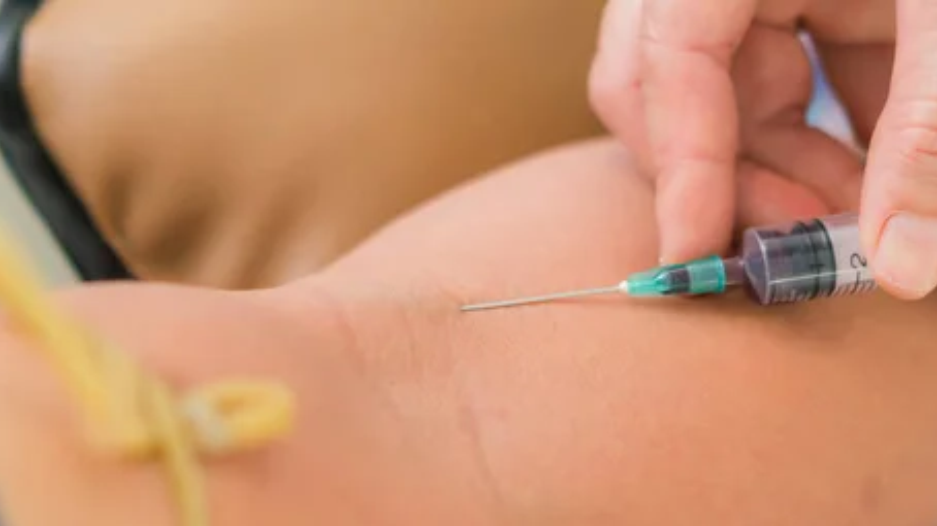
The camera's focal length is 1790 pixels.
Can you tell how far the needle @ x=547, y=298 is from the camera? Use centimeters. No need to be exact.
Measured from the camera, the needle @ x=547, y=298 is 36 centimeters away.
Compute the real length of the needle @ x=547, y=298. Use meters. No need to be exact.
The object referred to as the needle @ x=547, y=298 is roughly 0.03 meters long.
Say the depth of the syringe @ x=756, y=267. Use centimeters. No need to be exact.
The camera is separated from the syringe @ x=756, y=267 by 36 centimeters.
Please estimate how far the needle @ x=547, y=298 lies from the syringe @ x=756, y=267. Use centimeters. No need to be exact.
The segment joining the needle @ x=547, y=298 and the syringe @ x=756, y=267 has a length of 4 centimeters.
